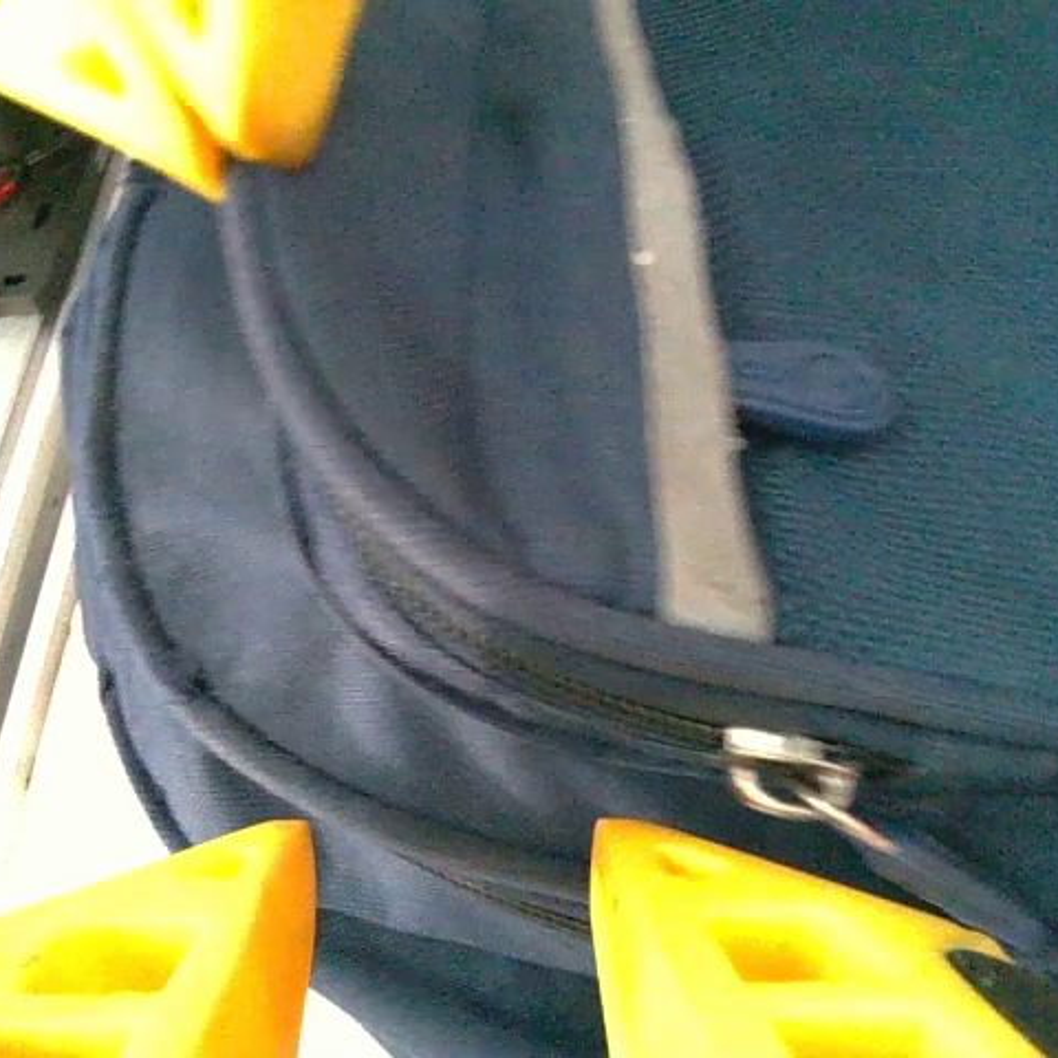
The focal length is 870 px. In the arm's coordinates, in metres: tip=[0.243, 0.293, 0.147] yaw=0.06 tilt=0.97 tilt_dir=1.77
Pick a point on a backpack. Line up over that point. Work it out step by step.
Backpack: pixel (649, 439)
Spot straight below the gripper: (460, 869)
Offset right in the image ≈ 0.024 m
Offset up in the image ≈ 0.039 m
Image right, in the arm's axes = (cos(yaw), sin(yaw)) = (cos(0.06), sin(0.06)) = (0.998, 0.060)
Image up, in the arm's axes = (-sin(yaw), cos(yaw)) = (-0.060, 0.998)
Move = offset right × image right + offset up × image up = 0.024 × (0.998, 0.060) + 0.039 × (-0.060, 0.998) = (0.022, 0.040) m
New position = tip + move = (0.243, 0.293) + (0.022, 0.040) = (0.265, 0.333) m
Distance to move = √(0.022² + 0.040²) = 0.046 m
Lined up before moving (within 0.02 m)? 0.046 ≥ 0.02, so no
